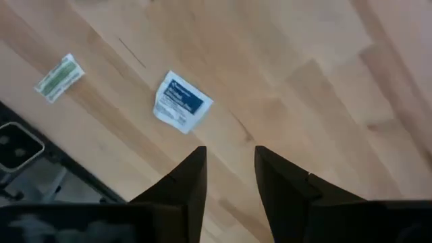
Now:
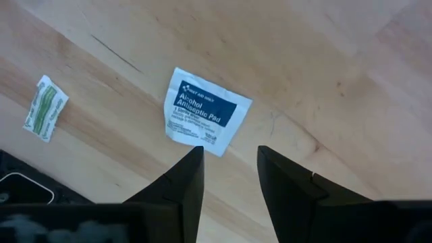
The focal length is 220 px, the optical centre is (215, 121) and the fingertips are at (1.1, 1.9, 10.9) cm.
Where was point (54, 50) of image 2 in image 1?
[84, 40]
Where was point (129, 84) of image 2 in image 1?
[135, 73]
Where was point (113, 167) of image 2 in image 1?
[101, 132]
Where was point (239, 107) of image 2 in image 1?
[205, 103]
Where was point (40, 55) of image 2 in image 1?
[73, 40]
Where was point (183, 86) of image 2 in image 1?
[172, 83]
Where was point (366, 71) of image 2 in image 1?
[279, 97]
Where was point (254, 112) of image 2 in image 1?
[213, 108]
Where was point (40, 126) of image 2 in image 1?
[50, 89]
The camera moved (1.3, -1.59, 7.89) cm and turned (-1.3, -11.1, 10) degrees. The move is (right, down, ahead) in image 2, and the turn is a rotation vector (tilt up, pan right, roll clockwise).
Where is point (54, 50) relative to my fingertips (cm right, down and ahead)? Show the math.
In image 1: (84, 40)
Lens distortion: small
Without the rotation = (84, 40) rotated by (1.3, 11.1, -10) degrees = (125, 61)
Shift in x = 125 - 54 = 71 px
Pixels from centre = 125 - 215 = -90 px
Depth = (focal length * move right - pixels from centre * move ahead) / shift = (220 * 1.3 - (-90) * 7.89) / 71 = (286 - (-710.1)) / 71 = 996.1 / 71 = 14.0 cm
Right of the camera ≈ -10.4 cm
Down from the camera ≈ -4.6 cm
From the fingertips = (right, down, depth) - fingertips = (-10.4, -4.6, 14.0) - (1.1, 1.9, 10.9) = (-11.5, -6.5, 3.1) cm
Would the fingertips close on that exact spot? no
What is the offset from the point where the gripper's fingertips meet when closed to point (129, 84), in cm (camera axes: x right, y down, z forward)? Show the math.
In image 1: (135, 73)
Lens distortion: small
Without the rotation = (135, 73) rotated by (1.3, 11.1, -10) degrees = (173, 81)
Shift in x = 173 - 129 = 44 px
Pixels from centre = 173 - 215 = -42 px
Depth = (focal length * move right - pixels from centre * move ahead) / shift = (220 * 1.3 - (-42) * 7.89) / 44 = (286 - (-331.38)) / 44 = 617.38 / 44 = 14.0 cm
Right of the camera = (x - centre x) * depth / focal length = (129 - 215) * 14.0 / 220 = -5.5 cm
Down from the camera = (y - centre y) * depth / focal length = (84 - 121) * 14.0 / 220 = -2.4 cm
From the fingertips = (right, down, depth) - fingertips = (-5.5, -2.4, 14.0) - (1.1, 1.9, 10.9) = (-6.6, -4.3, 3.1) cm
Would the fingertips close on that exact spot? no
